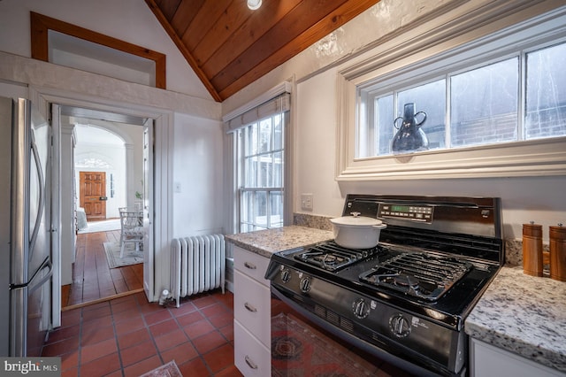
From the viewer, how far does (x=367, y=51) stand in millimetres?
1403

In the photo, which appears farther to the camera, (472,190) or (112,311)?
(112,311)

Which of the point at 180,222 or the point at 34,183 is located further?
the point at 180,222

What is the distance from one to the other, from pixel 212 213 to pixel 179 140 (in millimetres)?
909

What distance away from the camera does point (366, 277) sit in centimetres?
78

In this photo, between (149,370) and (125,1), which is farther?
(125,1)

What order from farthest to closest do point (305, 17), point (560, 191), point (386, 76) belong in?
1. point (305, 17)
2. point (386, 76)
3. point (560, 191)

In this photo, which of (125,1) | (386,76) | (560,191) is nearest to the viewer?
(560,191)

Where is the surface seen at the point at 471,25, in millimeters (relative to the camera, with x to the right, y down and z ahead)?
(803, -694, 1010)

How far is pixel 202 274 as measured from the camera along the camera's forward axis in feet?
8.34

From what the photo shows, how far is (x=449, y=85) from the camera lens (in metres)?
1.21

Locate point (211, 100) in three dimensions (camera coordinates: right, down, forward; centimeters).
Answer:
(-84, -104, 281)

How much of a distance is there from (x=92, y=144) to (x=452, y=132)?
35.6 feet

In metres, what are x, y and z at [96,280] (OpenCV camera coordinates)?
(-2.39, 1.17, 3.04)

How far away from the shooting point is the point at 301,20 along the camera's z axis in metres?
1.66

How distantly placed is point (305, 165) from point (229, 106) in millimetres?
1401

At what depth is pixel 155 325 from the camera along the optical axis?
6.81ft

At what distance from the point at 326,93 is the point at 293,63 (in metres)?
0.46

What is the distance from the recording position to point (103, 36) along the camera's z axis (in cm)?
218

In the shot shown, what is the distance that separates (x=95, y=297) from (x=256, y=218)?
6.35ft

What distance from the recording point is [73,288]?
280 cm

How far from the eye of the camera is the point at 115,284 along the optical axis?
9.57 feet

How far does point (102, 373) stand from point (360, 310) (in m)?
1.84
